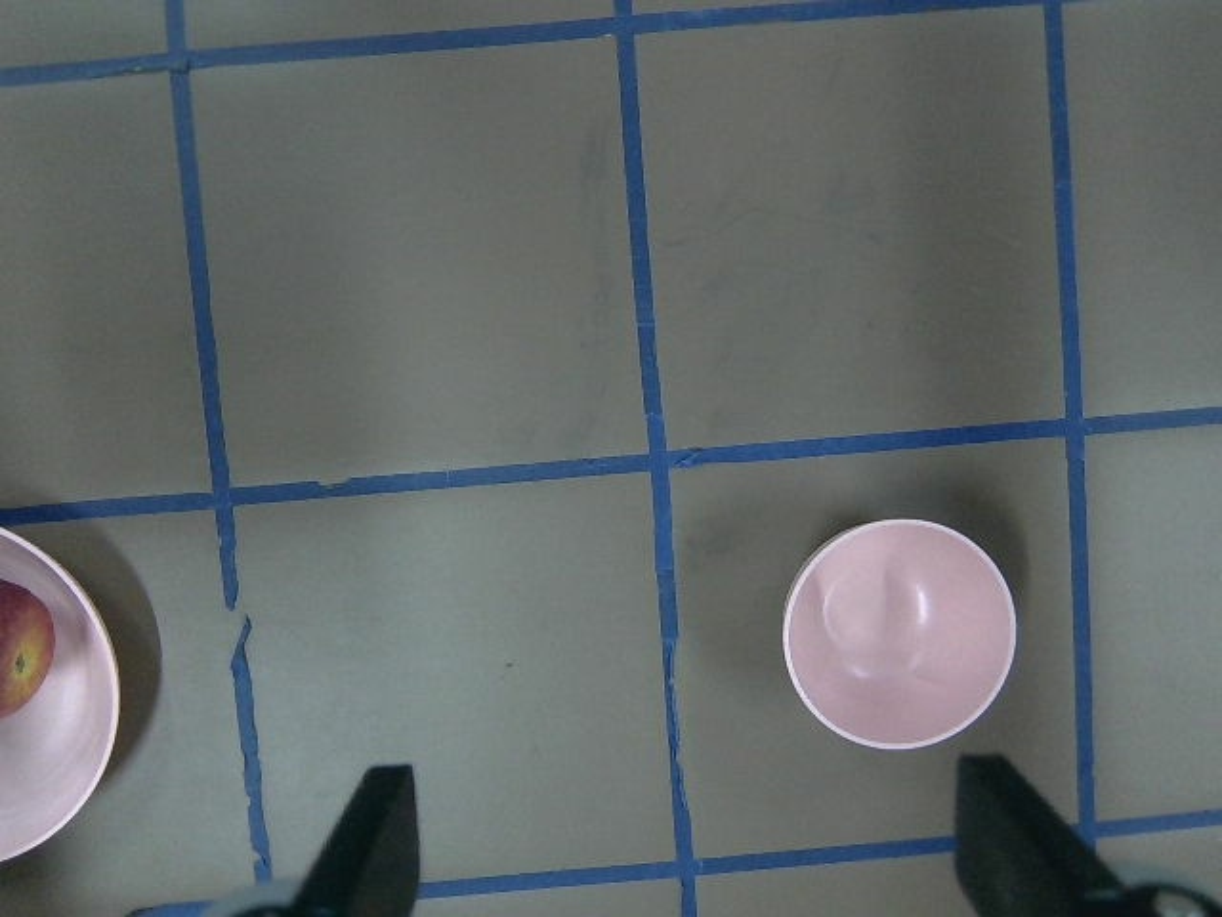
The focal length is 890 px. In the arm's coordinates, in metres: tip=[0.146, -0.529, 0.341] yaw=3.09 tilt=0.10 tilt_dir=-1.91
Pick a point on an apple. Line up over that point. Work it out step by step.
Apple: at (27, 631)
Spot straight below the gripper: (626, 558)
Gap right in the picture: about -0.308 m
Gap up in the picture: about -0.024 m
Picture right, in the arm's axes = (cos(yaw), sin(yaw)) = (cos(3.09), sin(3.09)) = (-0.999, 0.052)
Picture up, in the arm's axes = (-sin(yaw), cos(yaw)) = (-0.052, -0.999)
Move = gap right * picture right + gap up * picture up = -0.308 * (-0.999, 0.052) + (-0.024) * (-0.052, -0.999) = (0.309, 0.008) m
Goal = tip + move = (0.146, -0.529) + (0.309, 0.008) = (0.455, -0.521) m
Length of the move = sqrt(0.309^2 + 0.008^2) = 0.309 m
Already lined up (within 0.02 m)? 0.309 >= 0.02, so no
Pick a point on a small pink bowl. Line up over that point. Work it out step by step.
Small pink bowl: at (902, 629)
Spot straight below the gripper: (626, 558)
Gap right in the picture: about 0.156 m
Gap up in the picture: about -0.045 m
Picture right, in the arm's axes = (cos(yaw), sin(yaw)) = (cos(3.09), sin(3.09)) = (-0.999, 0.052)
Picture up, in the arm's axes = (-sin(yaw), cos(yaw)) = (-0.052, -0.999)
Move = gap right * picture right + gap up * picture up = 0.156 * (-0.999, 0.052) + (-0.045) * (-0.052, -0.999) = (-0.154, 0.053) m
Goal = tip + move = (0.146, -0.529) + (-0.154, 0.053) = (-0.008, -0.476) m
Length of the move = sqrt((-0.154)^2 + 0.053^2) = 0.163 m
Already lined up (within 0.02 m)? 0.163 >= 0.02, so no
